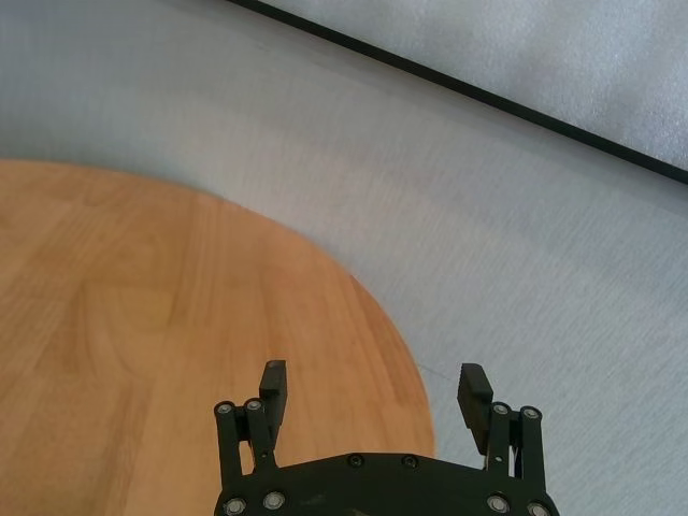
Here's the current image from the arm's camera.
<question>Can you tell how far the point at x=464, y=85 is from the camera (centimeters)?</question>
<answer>It's roughly 43.3cm from the lens.</answer>
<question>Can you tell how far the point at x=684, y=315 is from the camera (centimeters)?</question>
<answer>It's roughly 48.9cm from the lens.</answer>
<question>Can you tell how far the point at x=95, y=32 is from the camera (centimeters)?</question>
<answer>It's roughly 55.1cm from the lens.</answer>
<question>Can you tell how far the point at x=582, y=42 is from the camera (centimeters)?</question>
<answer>It's roughly 39.7cm from the lens.</answer>
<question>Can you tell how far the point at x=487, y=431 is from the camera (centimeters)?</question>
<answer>It's roughly 13.4cm from the lens.</answer>
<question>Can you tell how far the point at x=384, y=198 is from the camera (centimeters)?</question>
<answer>It's roughly 53.4cm from the lens.</answer>
